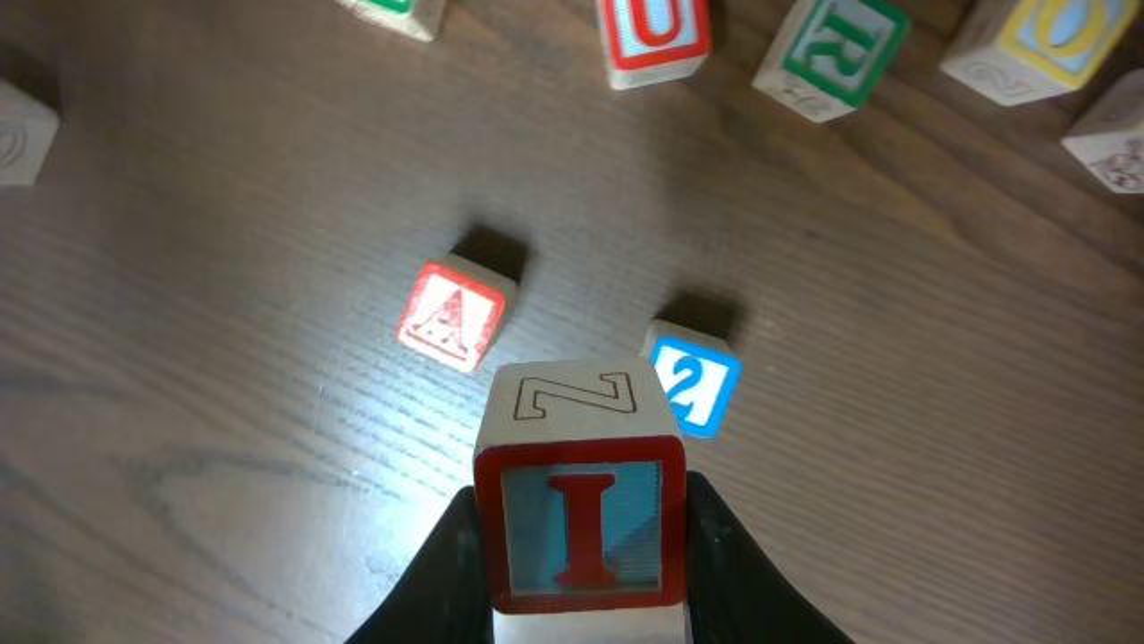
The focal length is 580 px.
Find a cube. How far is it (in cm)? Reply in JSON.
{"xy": [578, 462], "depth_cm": 8.1}
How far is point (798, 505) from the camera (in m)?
0.233
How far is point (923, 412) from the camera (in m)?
0.222
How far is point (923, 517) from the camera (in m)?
0.231
